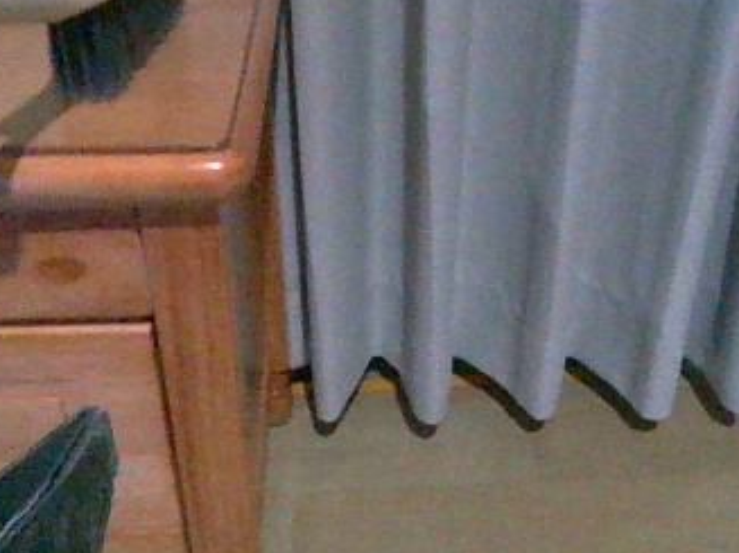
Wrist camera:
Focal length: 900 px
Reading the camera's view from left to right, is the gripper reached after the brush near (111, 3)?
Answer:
Yes
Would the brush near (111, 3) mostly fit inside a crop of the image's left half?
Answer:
Yes
